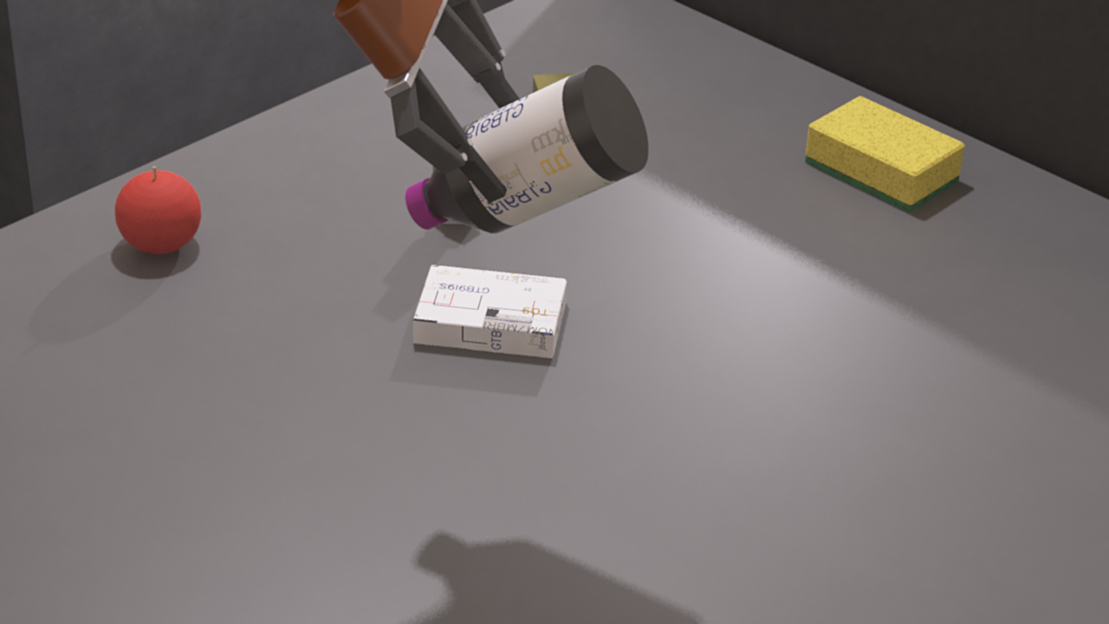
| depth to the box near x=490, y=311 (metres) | 1.58 |
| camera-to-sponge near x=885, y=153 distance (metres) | 1.75 |
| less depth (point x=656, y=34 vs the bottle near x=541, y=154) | bottle near x=541, y=154 |
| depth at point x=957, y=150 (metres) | 1.76 |
